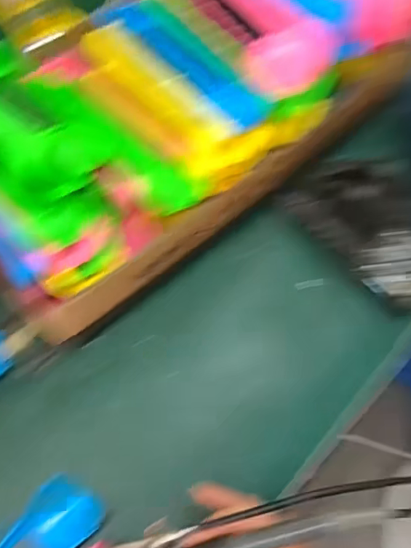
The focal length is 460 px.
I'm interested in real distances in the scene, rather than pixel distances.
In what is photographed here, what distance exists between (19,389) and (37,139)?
200 mm

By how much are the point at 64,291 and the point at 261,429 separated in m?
0.244

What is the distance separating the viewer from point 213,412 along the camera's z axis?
0.445 meters

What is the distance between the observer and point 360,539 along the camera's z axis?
3.259ft

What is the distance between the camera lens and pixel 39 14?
0.564 m

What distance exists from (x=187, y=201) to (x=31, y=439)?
237 mm

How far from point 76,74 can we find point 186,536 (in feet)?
1.200

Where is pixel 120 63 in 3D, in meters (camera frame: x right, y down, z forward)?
(-0.069, -0.163, 0.395)

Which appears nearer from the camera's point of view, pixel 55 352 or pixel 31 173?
pixel 31 173

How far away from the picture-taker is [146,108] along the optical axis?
38.2 centimetres

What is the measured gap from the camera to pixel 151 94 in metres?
0.383

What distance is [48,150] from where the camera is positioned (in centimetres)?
32.6

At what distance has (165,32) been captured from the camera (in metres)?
0.410

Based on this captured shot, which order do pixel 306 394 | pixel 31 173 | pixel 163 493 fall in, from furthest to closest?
pixel 306 394, pixel 163 493, pixel 31 173

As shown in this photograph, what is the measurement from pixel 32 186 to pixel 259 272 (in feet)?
0.732

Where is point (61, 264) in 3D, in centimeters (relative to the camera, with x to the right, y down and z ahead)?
(-10.4, -0.5, 33.3)

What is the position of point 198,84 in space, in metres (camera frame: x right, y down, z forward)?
(-0.006, -0.141, 0.380)

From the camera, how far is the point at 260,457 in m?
0.443

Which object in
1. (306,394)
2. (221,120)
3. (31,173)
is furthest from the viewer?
(306,394)

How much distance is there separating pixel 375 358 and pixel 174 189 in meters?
0.247

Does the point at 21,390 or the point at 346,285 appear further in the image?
the point at 346,285

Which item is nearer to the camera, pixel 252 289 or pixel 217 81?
pixel 217 81

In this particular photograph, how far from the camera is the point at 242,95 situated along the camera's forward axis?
0.378 metres
